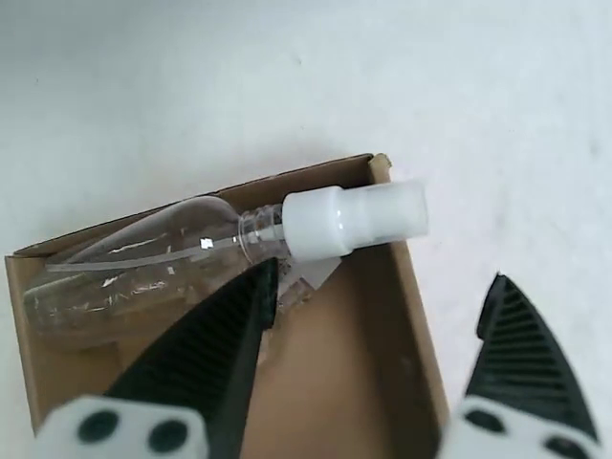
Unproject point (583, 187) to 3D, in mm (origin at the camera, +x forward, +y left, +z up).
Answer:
(184, -119, 16)

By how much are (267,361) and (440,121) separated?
13.7 centimetres

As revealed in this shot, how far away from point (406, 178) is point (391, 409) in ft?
0.340

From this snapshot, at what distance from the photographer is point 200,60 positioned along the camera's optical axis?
222 mm

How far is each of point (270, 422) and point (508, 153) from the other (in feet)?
0.536

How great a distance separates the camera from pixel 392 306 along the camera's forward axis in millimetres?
190

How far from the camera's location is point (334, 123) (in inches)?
8.11

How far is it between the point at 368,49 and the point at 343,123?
37 millimetres

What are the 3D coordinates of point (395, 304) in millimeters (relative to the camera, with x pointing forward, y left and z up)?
(187, -41, -34)

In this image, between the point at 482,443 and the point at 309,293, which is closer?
the point at 482,443

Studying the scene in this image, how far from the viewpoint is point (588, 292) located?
0.181m

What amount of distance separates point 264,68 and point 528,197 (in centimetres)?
13.6

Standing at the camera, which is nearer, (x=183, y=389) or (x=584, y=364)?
(x=183, y=389)

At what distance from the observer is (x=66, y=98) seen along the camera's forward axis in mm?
237

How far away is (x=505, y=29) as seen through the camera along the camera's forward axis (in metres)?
0.194

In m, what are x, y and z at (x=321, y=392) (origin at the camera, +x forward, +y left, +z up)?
(0.201, -0.010, -0.077)

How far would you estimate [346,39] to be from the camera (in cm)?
20.7

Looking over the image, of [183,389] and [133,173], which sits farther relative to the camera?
[133,173]

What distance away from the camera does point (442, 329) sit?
0.628ft

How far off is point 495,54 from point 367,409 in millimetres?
169

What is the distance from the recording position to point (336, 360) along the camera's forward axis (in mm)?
200
